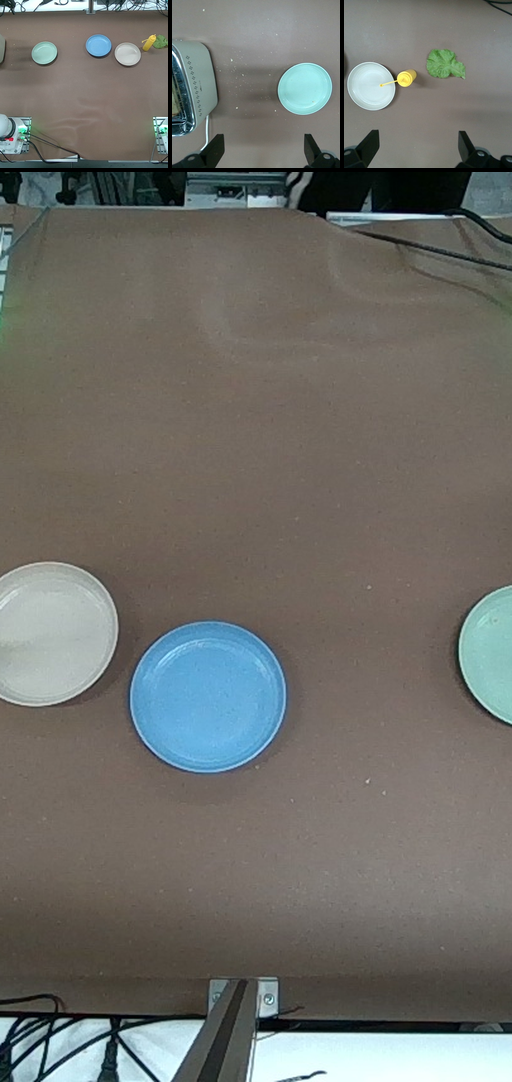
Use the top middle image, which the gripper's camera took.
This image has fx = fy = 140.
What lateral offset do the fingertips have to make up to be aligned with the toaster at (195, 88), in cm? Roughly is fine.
19 centimetres to the left.

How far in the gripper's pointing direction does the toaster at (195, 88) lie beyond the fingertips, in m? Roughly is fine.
0.19 metres.

